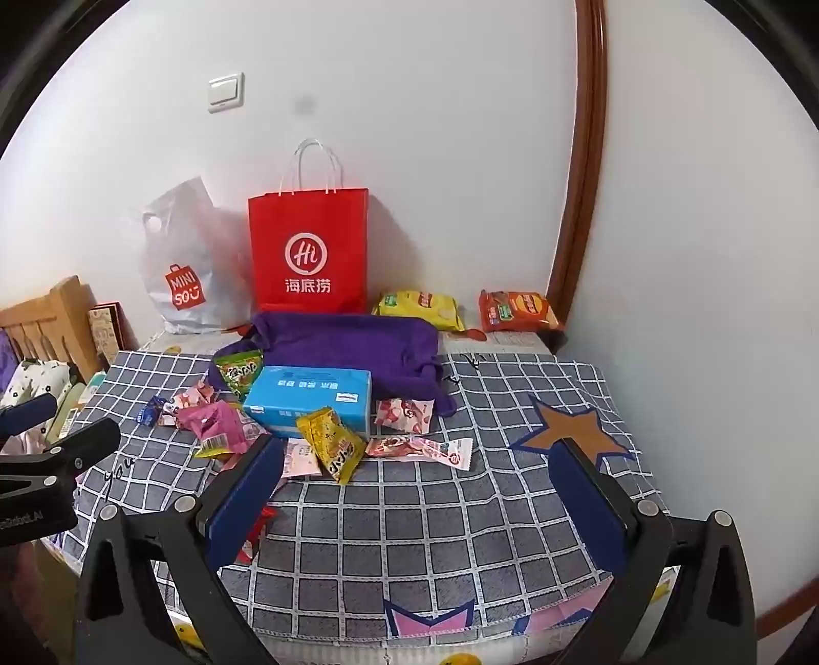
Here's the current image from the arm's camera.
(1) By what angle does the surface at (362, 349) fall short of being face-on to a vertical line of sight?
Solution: 1 deg.
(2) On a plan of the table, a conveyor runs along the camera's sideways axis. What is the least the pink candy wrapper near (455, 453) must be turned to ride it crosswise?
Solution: 83 deg.
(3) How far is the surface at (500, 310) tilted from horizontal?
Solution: 25 deg.
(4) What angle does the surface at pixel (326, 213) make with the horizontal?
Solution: 89 deg.
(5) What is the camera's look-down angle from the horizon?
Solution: 28 deg.
